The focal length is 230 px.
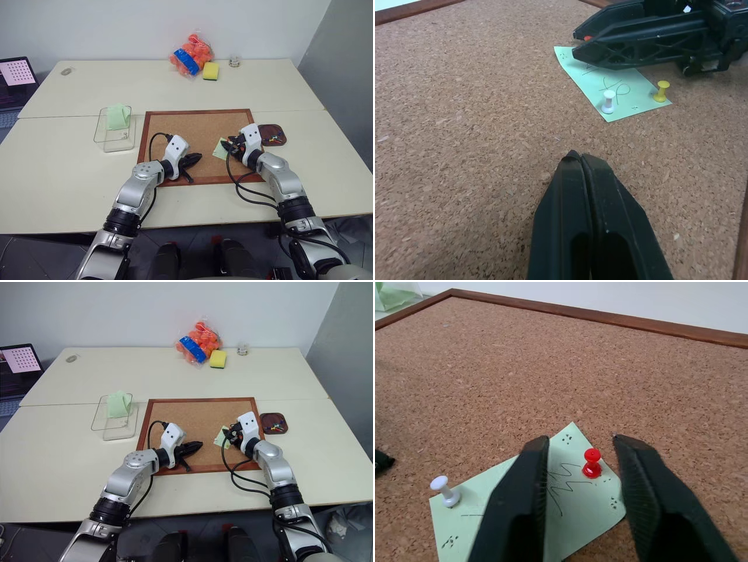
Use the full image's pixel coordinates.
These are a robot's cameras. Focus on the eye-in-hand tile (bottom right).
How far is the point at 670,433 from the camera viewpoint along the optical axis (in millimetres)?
115

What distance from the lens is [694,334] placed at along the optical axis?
6.80 inches

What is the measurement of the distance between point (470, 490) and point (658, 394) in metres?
0.11

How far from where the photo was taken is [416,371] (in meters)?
0.17

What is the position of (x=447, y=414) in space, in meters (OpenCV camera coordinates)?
(-0.067, -0.005, 0.138)

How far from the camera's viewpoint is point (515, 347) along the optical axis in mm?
185

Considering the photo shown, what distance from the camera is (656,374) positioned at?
5.80 inches

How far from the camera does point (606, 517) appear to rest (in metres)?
0.09

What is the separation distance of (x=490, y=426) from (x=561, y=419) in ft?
0.13

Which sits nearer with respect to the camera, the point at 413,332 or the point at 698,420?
the point at 698,420

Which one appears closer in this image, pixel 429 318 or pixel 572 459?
pixel 572 459

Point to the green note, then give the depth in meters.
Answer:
(573, 515), 0.091 meters

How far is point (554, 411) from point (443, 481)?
66 mm

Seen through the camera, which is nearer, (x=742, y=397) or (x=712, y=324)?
(x=742, y=397)

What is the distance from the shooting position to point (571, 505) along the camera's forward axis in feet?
0.31

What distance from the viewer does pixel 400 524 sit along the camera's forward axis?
0.09m

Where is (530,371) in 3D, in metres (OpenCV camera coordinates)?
(-0.020, -0.036, 0.161)

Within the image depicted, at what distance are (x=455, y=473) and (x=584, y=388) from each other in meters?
0.09

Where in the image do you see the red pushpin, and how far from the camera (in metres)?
(592, 461), 0.094 metres
